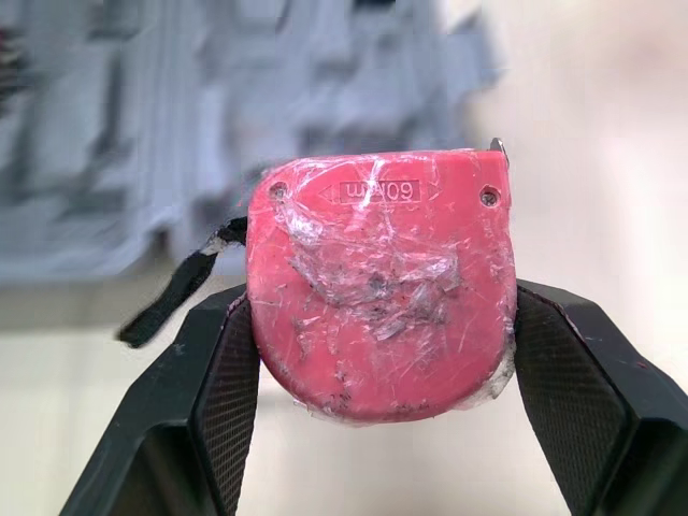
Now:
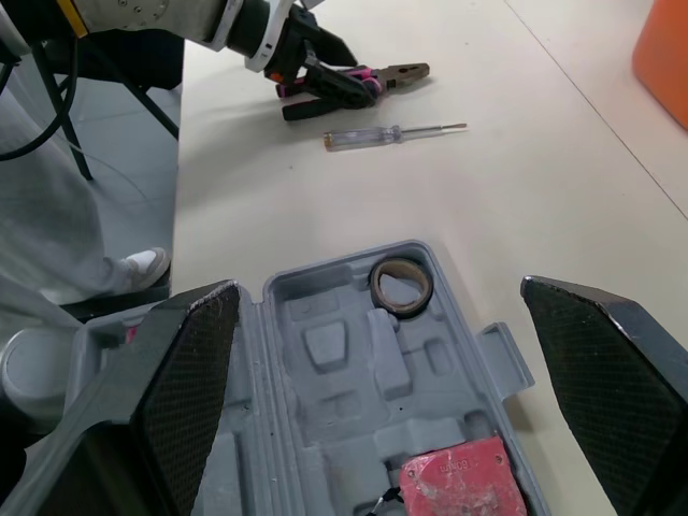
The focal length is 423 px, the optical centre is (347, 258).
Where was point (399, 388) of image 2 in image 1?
[336, 66]
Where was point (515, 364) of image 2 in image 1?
[479, 68]
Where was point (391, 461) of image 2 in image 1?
[306, 135]
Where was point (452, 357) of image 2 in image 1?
[406, 57]
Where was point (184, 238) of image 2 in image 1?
out of view
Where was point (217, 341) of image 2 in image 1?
on the gripper
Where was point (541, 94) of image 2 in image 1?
out of view
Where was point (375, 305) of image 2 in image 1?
out of view
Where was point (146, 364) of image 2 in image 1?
on the gripper
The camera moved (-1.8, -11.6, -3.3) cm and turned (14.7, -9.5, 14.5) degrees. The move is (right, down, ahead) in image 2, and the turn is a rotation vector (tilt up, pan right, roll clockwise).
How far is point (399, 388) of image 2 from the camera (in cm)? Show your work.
Match in image 1: (336, 66)
Lens distortion: small
With the camera's turn undone = (336, 66) rotated by (-14.7, 9.5, -14.5) degrees = (373, 184)
Disparity in y = 184 - 388 = -204 px
Pixels from centre = 184 - 258 = -74 px
Depth = (focal length × move down - pixels from centre × move ahead) / disparity = (423 × (-11.6) - (-74) × (-3.3)) / (-204) = (-4906.8 - 244.2) / (-204) = -5151 / (-204) = 25.2 cm
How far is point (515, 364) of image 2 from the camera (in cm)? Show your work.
Match in image 1: (479, 68)
Lens distortion: small
With the camera's turn undone = (479, 68) rotated by (-14.7, 9.5, -14.5) degrees = (506, 146)
Disparity in y = 146 - 364 = -218 px
Pixels from centre = 146 - 258 = -112 px
Depth = (focal length × move down - pixels from centre × move ahead) / disparity = (423 × (-11.6) - (-112) × (-3.3)) / (-218) = (-4906.8 - 369.6) / (-218) = -5276.4 / (-218) = 24.2 cm
